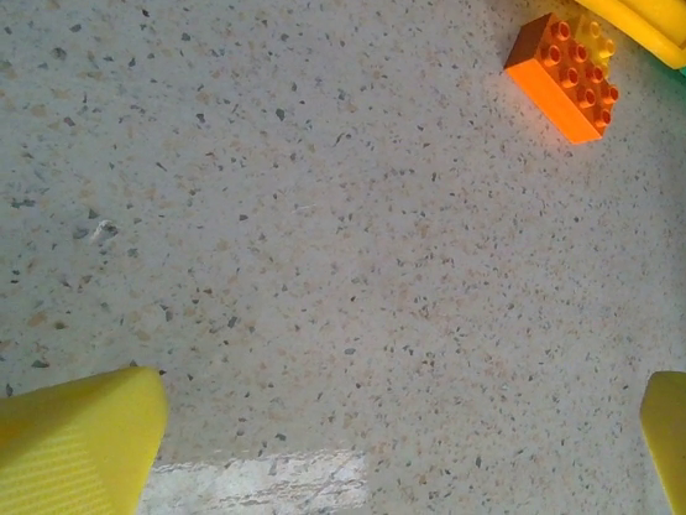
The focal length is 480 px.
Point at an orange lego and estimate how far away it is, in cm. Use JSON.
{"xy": [550, 63], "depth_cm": 23.0}
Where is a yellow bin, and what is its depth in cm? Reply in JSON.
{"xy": [676, 16], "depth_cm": 26.1}
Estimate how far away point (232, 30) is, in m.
0.165
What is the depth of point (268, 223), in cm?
17.0
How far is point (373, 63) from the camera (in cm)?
19.8
